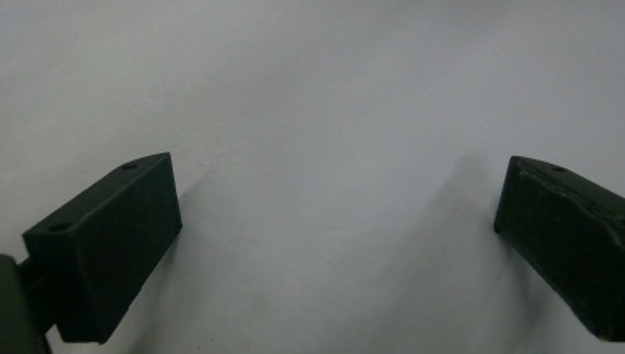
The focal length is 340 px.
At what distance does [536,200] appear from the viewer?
0.07 meters

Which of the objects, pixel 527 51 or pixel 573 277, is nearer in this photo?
pixel 573 277

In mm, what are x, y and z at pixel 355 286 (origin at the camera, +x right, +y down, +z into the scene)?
(12, 30, 91)

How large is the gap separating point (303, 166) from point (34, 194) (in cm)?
8.1

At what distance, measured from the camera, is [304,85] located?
0.12 meters

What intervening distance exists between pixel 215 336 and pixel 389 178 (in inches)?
2.59

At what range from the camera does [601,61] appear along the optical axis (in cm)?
12.6

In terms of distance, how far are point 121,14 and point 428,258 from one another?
0.14 metres

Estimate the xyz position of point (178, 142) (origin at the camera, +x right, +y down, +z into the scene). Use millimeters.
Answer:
(-43, -11, 108)

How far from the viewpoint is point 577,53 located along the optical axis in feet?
0.42

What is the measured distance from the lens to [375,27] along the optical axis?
13.1 cm

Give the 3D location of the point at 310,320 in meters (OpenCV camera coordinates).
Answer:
(0.000, 0.037, 0.087)

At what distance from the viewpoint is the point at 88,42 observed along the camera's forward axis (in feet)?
0.41

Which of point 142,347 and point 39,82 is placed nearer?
point 142,347

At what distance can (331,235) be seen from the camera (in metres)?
0.10

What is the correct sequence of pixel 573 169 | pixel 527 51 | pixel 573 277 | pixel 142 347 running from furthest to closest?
pixel 527 51, pixel 573 169, pixel 142 347, pixel 573 277

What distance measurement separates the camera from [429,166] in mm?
106

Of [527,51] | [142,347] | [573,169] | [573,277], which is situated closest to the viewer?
[573,277]

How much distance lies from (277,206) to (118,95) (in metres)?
0.07

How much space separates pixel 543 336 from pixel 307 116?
0.299 ft

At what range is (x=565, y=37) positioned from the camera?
0.429 ft

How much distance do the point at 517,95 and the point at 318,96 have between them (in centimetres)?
7.2

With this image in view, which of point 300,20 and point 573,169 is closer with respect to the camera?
point 573,169
